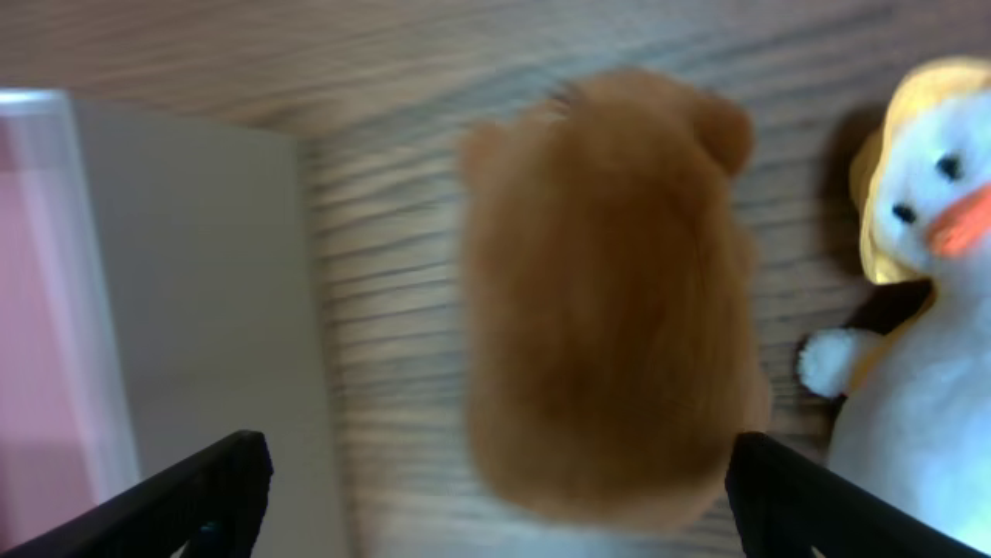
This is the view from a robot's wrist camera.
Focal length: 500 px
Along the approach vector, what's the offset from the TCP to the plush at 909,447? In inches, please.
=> Roughly 0.6 inches
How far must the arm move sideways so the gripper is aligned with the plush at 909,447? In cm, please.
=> 9.4 centimetres right
